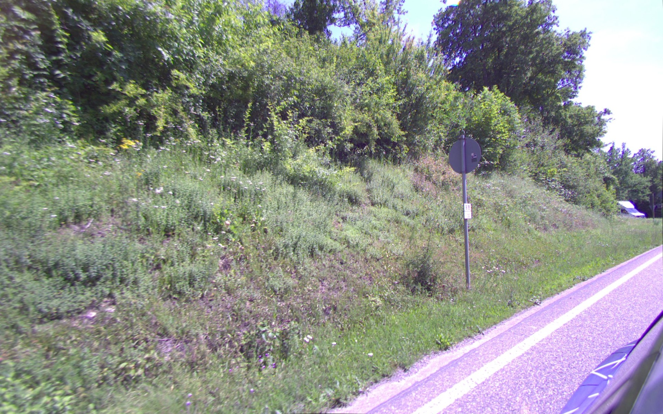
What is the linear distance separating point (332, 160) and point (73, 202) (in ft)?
16.8

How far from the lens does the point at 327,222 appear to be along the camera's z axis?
5609 mm

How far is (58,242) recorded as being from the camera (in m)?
3.40

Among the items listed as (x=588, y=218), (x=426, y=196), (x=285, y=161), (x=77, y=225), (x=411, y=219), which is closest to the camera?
(x=77, y=225)

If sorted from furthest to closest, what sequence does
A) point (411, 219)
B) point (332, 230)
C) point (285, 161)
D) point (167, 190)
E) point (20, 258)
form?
point (411, 219) → point (285, 161) → point (332, 230) → point (167, 190) → point (20, 258)

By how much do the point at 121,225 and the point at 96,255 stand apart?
0.87m

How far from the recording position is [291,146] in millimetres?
7282

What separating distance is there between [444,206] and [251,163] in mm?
5023

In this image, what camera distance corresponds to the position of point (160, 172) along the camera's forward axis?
4911mm

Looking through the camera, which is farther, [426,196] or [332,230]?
[426,196]

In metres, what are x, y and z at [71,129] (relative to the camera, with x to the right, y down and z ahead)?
(-3.72, -1.03, 4.99)

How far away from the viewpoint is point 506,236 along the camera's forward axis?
9.18m

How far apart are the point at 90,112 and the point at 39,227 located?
104 inches

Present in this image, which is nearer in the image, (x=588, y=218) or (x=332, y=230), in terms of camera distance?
(x=332, y=230)

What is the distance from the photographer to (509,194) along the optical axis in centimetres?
1276

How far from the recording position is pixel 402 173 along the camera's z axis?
9468 millimetres

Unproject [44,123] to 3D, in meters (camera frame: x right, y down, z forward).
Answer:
(-3.82, -1.04, 4.62)

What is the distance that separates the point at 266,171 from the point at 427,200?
424cm

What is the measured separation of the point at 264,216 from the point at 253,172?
1.41 meters

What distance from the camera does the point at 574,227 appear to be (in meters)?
14.5

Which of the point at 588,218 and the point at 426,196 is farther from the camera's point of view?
the point at 588,218

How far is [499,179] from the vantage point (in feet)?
42.4

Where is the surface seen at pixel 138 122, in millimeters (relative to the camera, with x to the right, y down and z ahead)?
(-3262, -1339, 5945)
